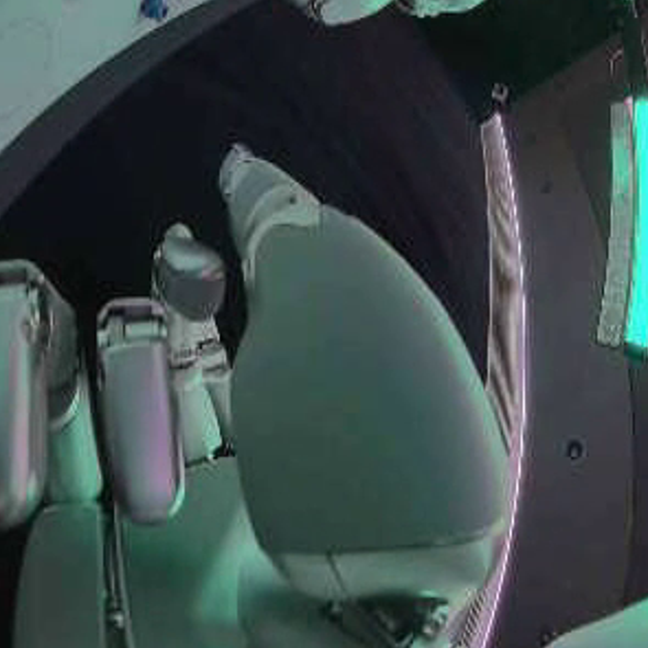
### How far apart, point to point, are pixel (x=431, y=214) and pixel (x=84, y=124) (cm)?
The distance separating pixel (x=431, y=214) and pixel (x=84, y=124) is roughly 146.1 cm.

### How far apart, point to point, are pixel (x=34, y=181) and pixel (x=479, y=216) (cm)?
The distance separating pixel (x=34, y=181) and pixel (x=479, y=216) is roughly 241.2 cm.

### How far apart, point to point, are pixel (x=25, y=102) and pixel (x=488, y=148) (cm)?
The distance separating pixel (x=25, y=102) and pixel (x=488, y=148) is roughly 315.9 cm.

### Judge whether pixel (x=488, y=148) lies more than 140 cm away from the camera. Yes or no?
Yes.

